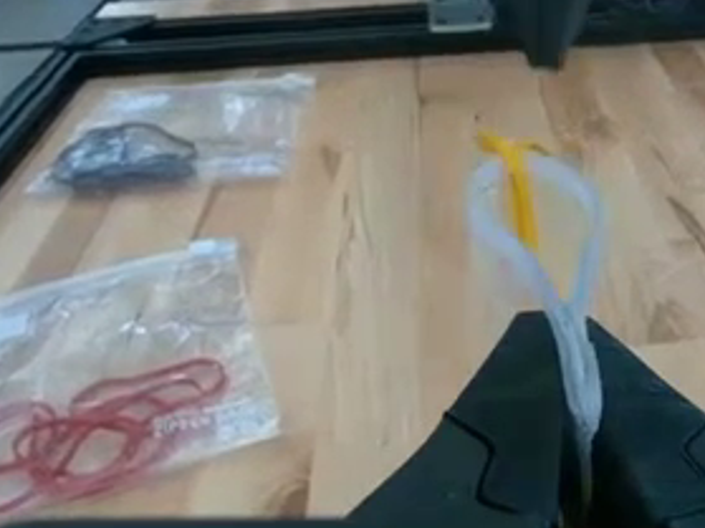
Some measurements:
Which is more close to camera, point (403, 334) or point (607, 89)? point (403, 334)
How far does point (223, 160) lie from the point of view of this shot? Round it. 56 cm
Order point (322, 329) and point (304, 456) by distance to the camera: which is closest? point (304, 456)
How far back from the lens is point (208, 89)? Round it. 66 cm
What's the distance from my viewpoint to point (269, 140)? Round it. 58 cm
